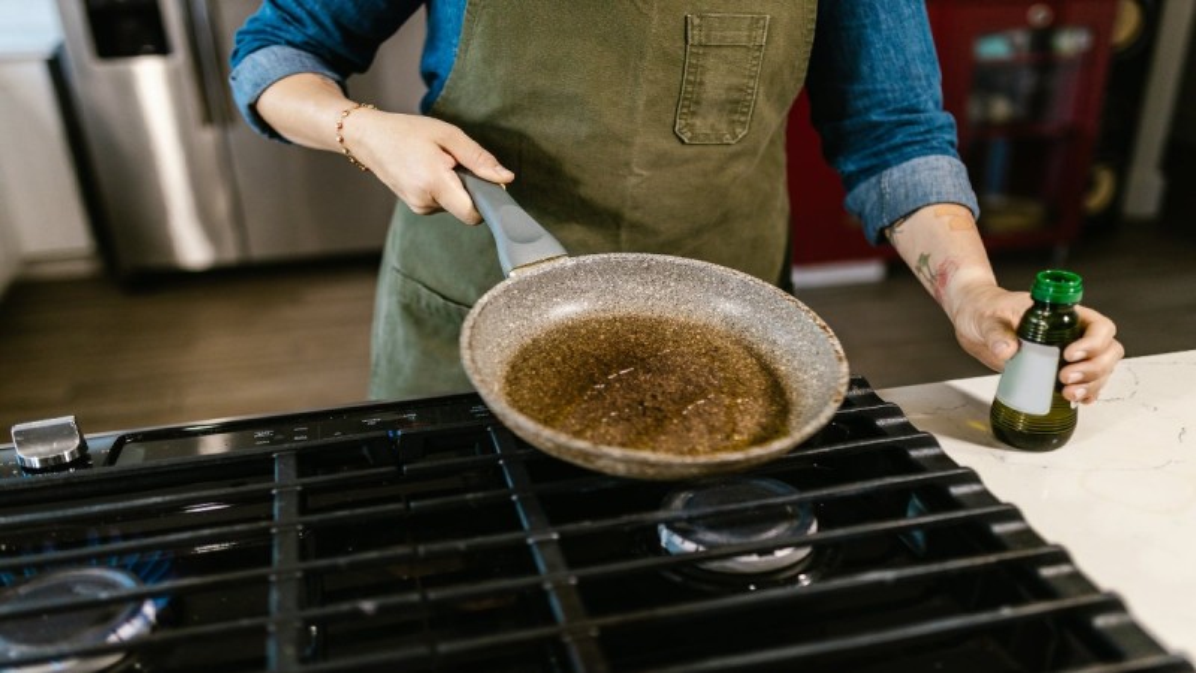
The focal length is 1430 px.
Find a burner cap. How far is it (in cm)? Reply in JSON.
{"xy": [737, 524], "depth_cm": 93.6}
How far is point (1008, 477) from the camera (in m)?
1.010
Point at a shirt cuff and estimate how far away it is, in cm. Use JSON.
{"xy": [909, 192], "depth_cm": 119.1}
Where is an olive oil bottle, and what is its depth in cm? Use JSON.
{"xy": [1039, 368], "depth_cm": 101.3}
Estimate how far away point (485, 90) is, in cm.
120.0
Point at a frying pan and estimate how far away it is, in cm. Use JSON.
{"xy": [657, 296], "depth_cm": 103.5}
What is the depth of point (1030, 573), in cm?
87.1
